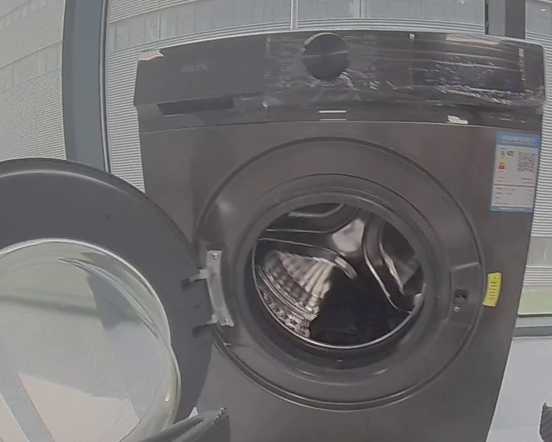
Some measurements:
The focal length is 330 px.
(1) Range to the spot at column 452, row 25?
a: 0.20 m b: 0.42 m c: 1.82 m d: 0.87 m
Solution: d: 0.87 m
(2) Depth to the spot at column 77, row 230, please.
a: 0.21 m b: 0.70 m c: 0.38 m
Solution: c: 0.38 m
(3) Looking at this photo, is the spot at column 448, row 178 farther from the camera than the spot at column 262, row 441?
a: Yes b: No
Solution: b: No
(4) Is the gap between the camera and the spot at column 218, row 214 smaller than 1 m?
a: Yes b: No
Solution: a: Yes
(5) Is the spot at column 300, row 7 nearer than 0.5 m to the camera or not?
a: Yes b: No
Solution: b: No
(6) Tell me if the spot at column 251, row 307 is beyond 0.3 m from the camera.
a: No b: Yes
Solution: b: Yes
